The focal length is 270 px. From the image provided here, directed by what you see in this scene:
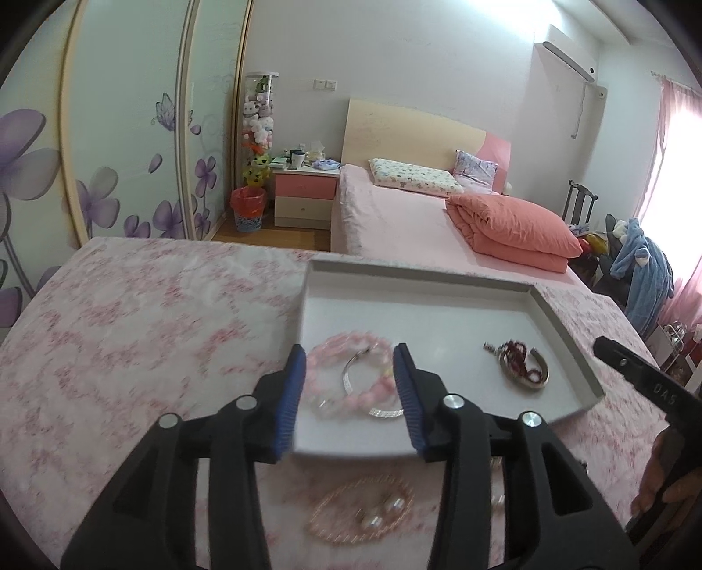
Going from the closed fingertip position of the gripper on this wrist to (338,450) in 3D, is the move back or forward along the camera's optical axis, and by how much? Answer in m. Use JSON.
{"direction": "forward", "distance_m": 0.039}

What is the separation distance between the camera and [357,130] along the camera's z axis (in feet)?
6.099

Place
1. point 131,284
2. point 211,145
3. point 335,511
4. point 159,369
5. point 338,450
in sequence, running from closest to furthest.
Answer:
point 335,511
point 338,450
point 159,369
point 131,284
point 211,145

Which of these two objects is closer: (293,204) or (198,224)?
(198,224)

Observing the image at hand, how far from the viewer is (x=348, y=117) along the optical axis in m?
1.796

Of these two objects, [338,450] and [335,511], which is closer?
[335,511]

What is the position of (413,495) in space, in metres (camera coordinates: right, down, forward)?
(0.046, 0.151, 0.147)

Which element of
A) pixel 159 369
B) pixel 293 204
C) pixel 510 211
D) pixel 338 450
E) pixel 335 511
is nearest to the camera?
pixel 335 511

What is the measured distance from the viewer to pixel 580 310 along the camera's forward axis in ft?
1.243

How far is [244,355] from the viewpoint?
0.226m

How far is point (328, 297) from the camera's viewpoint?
30.5 cm

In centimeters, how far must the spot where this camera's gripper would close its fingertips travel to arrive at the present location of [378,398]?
9.2

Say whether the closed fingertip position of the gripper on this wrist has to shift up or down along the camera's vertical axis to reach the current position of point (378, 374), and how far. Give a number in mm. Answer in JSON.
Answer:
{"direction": "down", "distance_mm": 44}

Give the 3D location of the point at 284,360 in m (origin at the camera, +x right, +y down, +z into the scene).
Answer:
(-0.059, 0.067, 0.231)

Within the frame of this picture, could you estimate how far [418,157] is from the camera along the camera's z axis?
200.0 cm

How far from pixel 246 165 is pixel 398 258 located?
1.579 metres

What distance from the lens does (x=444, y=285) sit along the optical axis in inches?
13.03

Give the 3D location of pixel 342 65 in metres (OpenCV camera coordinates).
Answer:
(-0.055, -1.711, 1.573)

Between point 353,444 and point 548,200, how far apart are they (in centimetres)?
324.7

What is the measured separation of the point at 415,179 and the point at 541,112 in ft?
5.727

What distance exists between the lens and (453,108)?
1.795m

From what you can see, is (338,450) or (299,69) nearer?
(338,450)

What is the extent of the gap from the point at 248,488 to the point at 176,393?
0.614 feet

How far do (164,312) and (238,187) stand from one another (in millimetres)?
2168

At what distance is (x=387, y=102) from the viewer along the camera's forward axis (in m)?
1.780

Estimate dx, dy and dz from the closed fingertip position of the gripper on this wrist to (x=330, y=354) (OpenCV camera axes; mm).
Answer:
(-17, 28, 108)

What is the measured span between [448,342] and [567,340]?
179mm
